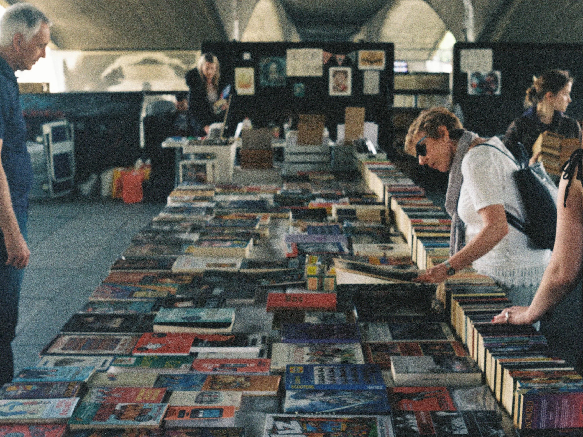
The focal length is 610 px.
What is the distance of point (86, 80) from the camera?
567 inches

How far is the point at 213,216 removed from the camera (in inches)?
139

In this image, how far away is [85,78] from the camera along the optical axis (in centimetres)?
1437

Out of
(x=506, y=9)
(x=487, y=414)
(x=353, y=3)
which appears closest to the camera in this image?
(x=487, y=414)

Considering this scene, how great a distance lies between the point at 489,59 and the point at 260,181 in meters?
5.19

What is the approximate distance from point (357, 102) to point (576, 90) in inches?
125

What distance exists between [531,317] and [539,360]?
18cm

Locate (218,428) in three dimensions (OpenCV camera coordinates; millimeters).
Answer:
(-186, 541, 1561)

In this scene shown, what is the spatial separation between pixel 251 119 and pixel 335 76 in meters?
1.15

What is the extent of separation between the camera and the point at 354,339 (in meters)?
2.01

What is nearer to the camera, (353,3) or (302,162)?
(302,162)

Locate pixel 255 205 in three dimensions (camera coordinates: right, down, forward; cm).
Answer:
(-22, -8, 377)

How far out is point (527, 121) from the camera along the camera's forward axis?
13.7 ft

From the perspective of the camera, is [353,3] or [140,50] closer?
[140,50]

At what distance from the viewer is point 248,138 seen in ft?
16.0

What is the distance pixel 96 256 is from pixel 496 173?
4.49m

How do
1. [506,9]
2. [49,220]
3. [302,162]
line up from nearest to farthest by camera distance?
[302,162] → [49,220] → [506,9]

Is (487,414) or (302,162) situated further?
(302,162)

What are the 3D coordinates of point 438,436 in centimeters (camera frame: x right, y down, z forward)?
(36, 54, 149)

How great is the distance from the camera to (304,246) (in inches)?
117

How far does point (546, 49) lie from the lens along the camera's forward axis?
8275 millimetres

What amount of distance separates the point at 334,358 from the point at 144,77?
1340 centimetres

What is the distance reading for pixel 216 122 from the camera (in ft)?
19.9
